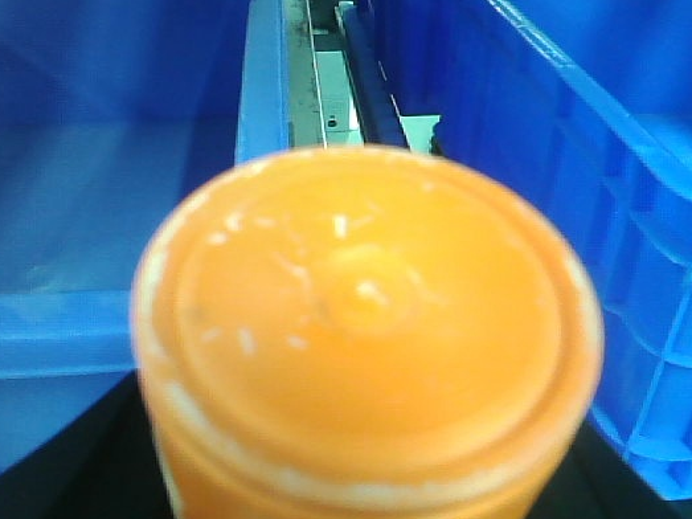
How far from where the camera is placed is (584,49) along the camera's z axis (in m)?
0.60

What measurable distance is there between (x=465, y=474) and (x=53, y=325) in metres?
0.13

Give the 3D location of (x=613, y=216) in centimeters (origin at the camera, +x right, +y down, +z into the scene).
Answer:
(11.5, -1.9, 28.5)

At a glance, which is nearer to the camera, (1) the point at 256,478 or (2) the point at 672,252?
(1) the point at 256,478

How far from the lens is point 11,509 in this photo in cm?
7.0

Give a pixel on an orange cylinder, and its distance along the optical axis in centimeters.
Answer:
(368, 331), 7.4 centimeters

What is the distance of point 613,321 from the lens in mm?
299

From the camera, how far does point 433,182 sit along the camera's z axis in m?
0.09

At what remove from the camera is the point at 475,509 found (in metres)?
0.07

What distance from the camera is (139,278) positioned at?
8.0 cm

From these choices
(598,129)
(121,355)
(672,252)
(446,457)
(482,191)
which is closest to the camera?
(446,457)

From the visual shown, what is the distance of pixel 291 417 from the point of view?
68mm

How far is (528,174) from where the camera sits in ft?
1.26

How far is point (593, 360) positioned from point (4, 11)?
574 millimetres

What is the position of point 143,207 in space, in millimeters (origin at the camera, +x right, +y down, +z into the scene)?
(-151, -39, 483)

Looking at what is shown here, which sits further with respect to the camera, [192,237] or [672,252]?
[672,252]

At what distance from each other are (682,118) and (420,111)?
0.25m

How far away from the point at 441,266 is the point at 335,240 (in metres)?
0.01
